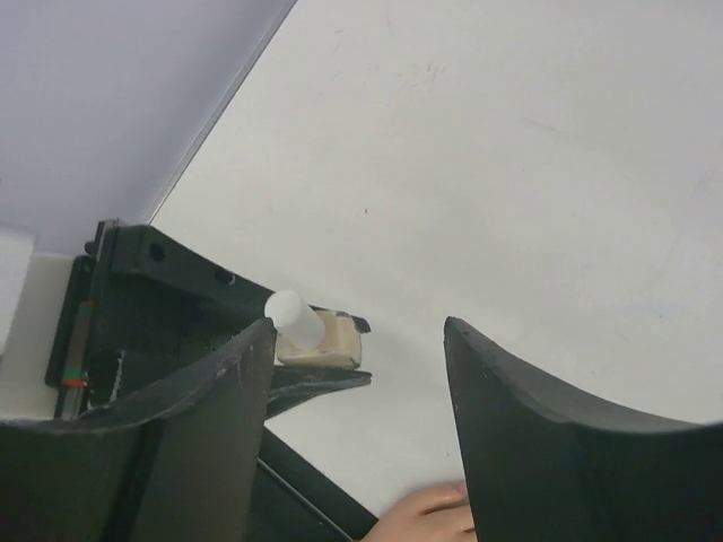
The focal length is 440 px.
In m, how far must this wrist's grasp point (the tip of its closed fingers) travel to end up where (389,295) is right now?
0.339

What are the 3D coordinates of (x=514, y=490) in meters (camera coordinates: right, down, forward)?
(0.028, 0.040, 0.081)

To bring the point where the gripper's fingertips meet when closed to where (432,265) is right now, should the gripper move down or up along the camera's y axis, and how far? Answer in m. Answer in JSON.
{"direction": "up", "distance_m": 0.029}

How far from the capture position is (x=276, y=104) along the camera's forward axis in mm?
621

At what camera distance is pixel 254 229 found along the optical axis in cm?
57.1

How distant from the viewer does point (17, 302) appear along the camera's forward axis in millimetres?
109

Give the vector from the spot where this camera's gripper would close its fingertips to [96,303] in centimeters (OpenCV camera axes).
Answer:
(-9.3, -0.8, 0.6)

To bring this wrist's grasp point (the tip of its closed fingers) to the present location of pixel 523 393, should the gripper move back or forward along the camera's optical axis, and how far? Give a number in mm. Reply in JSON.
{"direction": "back", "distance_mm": 65}

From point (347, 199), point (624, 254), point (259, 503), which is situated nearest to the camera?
point (624, 254)

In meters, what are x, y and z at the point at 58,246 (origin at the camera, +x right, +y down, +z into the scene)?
(-0.427, -0.042, 0.612)

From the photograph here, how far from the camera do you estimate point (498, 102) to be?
0.512 meters

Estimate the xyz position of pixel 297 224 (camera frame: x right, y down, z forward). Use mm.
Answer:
(-82, -66, 553)

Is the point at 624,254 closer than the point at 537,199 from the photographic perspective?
Yes

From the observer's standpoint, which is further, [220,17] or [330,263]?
[220,17]

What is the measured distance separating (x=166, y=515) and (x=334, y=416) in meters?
0.414

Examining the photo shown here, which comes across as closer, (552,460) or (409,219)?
(552,460)

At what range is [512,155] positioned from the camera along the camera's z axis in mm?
489

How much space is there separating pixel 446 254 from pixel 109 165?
49.2 cm

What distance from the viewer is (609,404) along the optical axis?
0.079 meters

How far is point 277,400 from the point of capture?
0.215 meters

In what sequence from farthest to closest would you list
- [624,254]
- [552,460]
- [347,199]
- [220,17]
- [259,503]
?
[220,17] > [347,199] > [259,503] > [624,254] > [552,460]

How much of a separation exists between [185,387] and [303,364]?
115mm

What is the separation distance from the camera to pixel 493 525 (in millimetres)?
96

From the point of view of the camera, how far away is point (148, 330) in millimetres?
173

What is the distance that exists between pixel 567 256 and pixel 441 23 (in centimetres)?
35.2

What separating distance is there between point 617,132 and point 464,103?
170 millimetres
